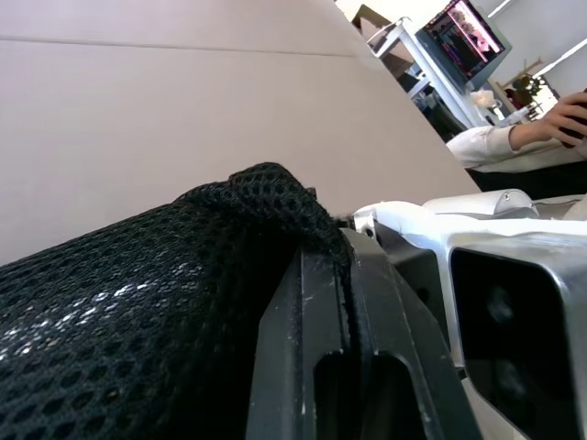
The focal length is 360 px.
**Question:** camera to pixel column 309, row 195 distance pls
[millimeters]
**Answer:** ~82mm

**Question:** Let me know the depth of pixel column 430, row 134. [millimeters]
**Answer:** ~595mm

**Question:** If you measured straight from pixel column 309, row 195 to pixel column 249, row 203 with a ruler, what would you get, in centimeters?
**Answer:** ~1.7cm

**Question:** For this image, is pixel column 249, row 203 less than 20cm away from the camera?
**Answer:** yep

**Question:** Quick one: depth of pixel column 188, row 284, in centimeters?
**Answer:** ~8.2cm

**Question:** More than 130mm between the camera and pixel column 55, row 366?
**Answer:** nope

